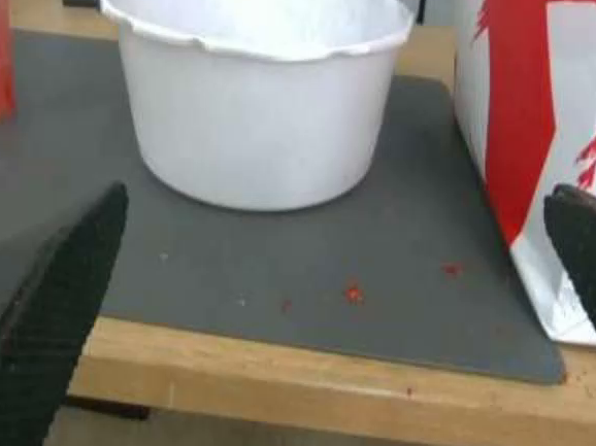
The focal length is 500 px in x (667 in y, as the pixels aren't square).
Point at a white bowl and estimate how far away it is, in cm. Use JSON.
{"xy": [259, 68], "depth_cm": 28.5}
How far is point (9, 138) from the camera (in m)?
0.401
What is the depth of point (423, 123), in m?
0.488
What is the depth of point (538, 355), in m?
0.249
